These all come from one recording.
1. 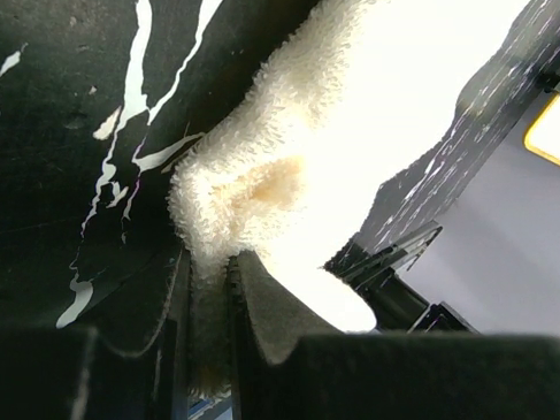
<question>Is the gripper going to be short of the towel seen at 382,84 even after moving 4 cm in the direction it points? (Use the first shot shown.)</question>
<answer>No.</answer>
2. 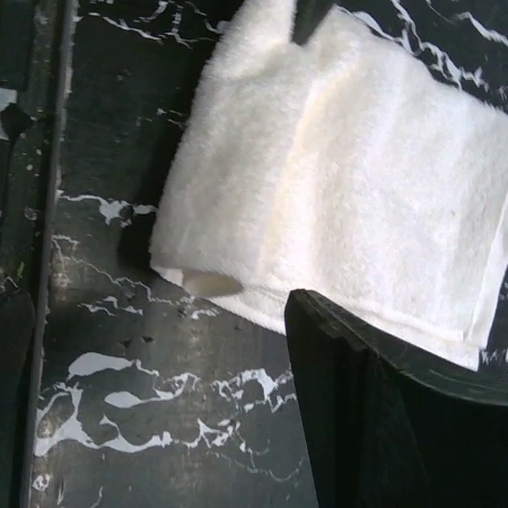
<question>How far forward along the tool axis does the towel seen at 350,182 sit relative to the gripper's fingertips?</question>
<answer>9.7 cm.</answer>
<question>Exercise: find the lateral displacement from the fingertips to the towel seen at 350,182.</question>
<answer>9.4 cm right.</answer>
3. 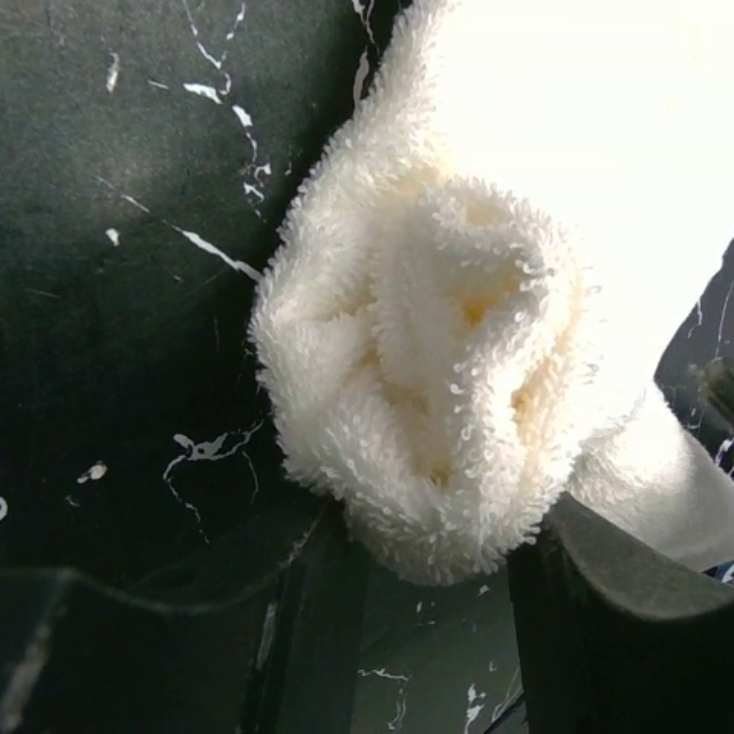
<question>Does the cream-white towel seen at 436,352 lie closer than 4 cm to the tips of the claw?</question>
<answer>No.</answer>
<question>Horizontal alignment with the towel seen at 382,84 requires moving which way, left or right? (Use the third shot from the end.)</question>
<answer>Right.</answer>
